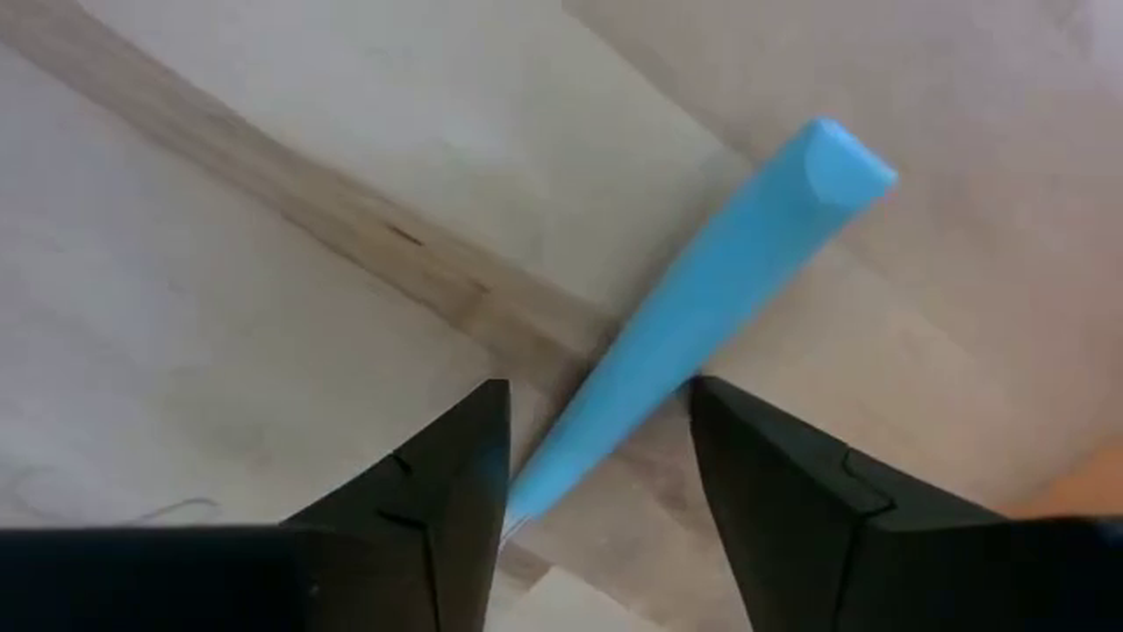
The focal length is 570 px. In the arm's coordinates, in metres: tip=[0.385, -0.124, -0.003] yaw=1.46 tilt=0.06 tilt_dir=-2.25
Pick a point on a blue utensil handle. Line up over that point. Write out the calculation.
Blue utensil handle: at (704, 301)
Where the gripper would land: (614, 409)
Gap right in the image ≈ 0.013 m
Gap up in the image ≈ 0.025 m
Image right, in the arm's axes = (cos(yaw), sin(yaw)) = (cos(1.46), sin(1.46)) = (0.111, 0.994)
Image up, in the arm's axes = (-sin(yaw), cos(yaw)) = (-0.994, 0.111)
Move = gap right * image right + gap up * image up = 0.013 * (0.111, 0.994) + 0.025 * (-0.994, 0.111) = (-0.023, 0.016) m
Target = tip + move = (0.385, -0.124) + (-0.023, 0.016) = (0.362, -0.108) m
Length of the move = sqrt((-0.023)^2 + 0.016^2) = 0.028 m
Lined up already (within 0.02 m)? 0.028 >= 0.02, so no
